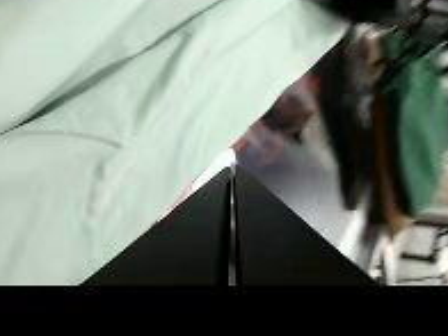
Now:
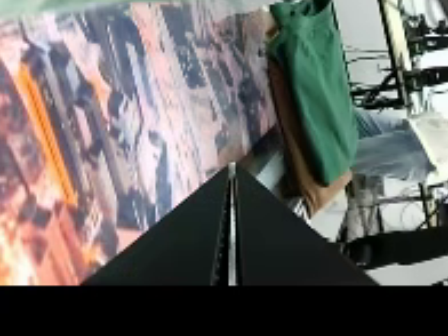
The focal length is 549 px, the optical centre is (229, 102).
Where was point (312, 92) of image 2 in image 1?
[413, 133]
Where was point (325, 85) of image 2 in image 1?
[426, 123]
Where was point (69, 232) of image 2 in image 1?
out of view
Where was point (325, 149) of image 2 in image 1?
[415, 186]
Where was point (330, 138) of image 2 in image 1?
[421, 174]
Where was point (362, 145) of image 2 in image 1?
hidden
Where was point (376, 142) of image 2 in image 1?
hidden
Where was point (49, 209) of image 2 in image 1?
out of view
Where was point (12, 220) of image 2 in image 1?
out of view
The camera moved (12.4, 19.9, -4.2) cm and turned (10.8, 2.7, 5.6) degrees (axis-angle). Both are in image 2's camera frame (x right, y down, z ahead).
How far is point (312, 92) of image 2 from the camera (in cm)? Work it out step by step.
Same point in image 1: (413, 133)
Lens distortion: small
With the camera's turn undone = (413, 133) rotated by (-10.8, -2.7, -5.6) degrees = (396, 220)
Disparity in y = 220 - 92 = 128 px
Pixels from centre = 220 - 102 = 118 px
Depth = (focal length × move down - pixels from centre × move ahead) / disparity = (549 × 19.9 - 118 × (-4.2)) / 128 = (10925.1 - (-495.6)) / 128 = 11420.7 / 128 = 89.2 cm
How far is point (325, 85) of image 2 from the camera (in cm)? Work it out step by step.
Same point in image 1: (426, 123)
Lens distortion: small
With the camera's turn undone = (426, 123) rotated by (-10.8, -2.7, -5.6) degrees = (407, 209)
Disparity in y = 209 - 85 = 124 px
Pixels from centre = 209 - 102 = 107 px
Depth = (focal length × move down - pixels from centre × move ahead) / disparity = (549 × 19.9 - 107 × (-4.2)) / 124 = (10925.1 - (-449.4)) / 124 = 11374.5 / 124 = 91.7 cm
